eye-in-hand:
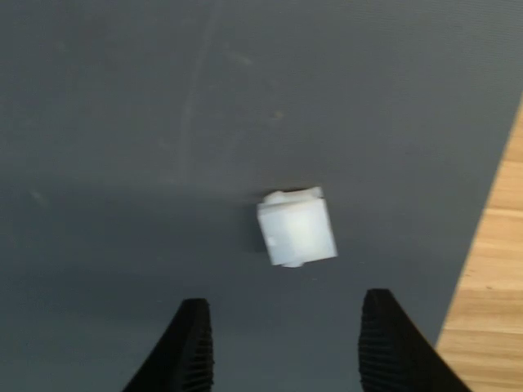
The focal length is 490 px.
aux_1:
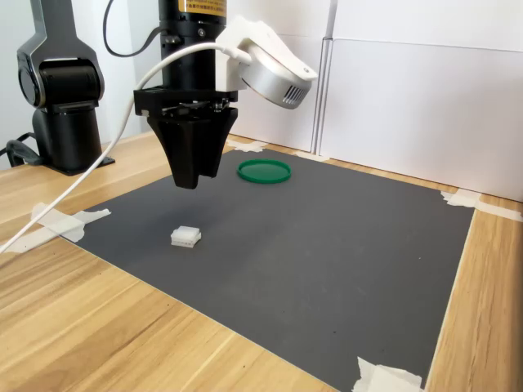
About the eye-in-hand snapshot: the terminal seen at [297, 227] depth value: 0.18 meters
